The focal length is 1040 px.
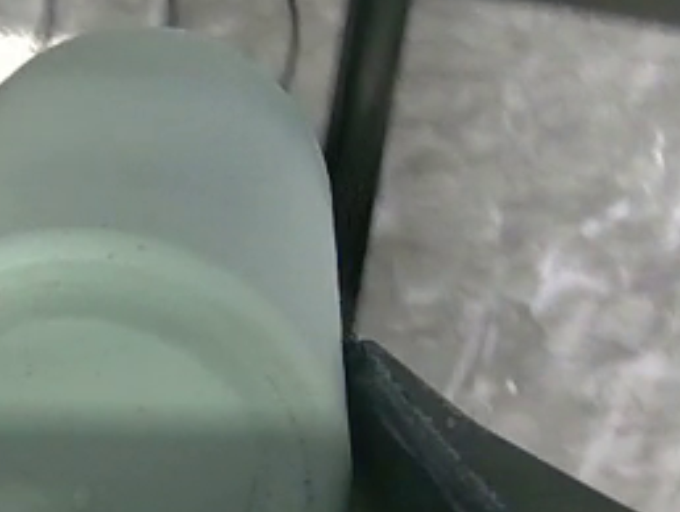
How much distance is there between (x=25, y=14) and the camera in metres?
0.296

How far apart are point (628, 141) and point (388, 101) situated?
11.8 cm

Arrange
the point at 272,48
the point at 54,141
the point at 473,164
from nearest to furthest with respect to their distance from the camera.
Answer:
the point at 54,141
the point at 272,48
the point at 473,164

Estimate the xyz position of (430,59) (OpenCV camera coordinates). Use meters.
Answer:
(0.027, -0.061, 0.330)

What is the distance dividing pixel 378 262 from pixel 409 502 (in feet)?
0.746

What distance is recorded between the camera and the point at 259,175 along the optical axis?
0.140 meters

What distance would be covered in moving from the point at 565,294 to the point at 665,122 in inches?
2.49

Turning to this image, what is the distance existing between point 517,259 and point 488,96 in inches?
2.08

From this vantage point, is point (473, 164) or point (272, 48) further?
point (473, 164)

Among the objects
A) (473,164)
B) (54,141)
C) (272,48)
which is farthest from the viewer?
(473,164)

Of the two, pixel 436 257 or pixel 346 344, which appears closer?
pixel 346 344

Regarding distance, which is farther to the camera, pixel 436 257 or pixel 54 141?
pixel 436 257

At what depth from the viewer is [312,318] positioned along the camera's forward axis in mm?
120

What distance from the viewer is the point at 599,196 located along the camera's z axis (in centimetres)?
34.8

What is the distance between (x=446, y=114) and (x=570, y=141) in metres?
0.041

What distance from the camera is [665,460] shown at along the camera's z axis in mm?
364

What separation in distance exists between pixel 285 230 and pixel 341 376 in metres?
0.020

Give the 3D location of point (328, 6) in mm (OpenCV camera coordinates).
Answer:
(-4, -76, 319)

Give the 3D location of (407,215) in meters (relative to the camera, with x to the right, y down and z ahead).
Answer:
(0.020, -0.013, 0.334)

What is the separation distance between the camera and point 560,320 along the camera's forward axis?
13.76 inches

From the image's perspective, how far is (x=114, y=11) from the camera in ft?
0.992

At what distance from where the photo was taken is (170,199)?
119mm

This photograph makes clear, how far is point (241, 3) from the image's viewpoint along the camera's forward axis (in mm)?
311
